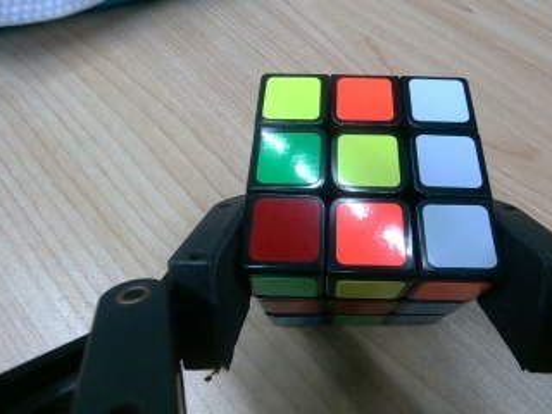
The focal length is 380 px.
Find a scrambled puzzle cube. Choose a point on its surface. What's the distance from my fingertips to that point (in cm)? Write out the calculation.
Where the fingertips would meet: pixel (353, 228), depth ≈ 11.2 cm
Scrambled puzzle cube: pixel (371, 252), depth ≈ 6.8 cm
Forward = object depth − fingertip depth = 6.8 − 11.2 = -4.4 cm
Right of the fingertips ≈ 0.0 cm
Down from the fingertips ≈ 0.2 cm
Distance = √(forward² + right² + down²) = √((-4.4)² + 0.0² + 0.2²) = 4.4 cm
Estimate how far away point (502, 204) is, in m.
0.08
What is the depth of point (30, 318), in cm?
12.5
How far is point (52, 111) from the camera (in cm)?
16.7
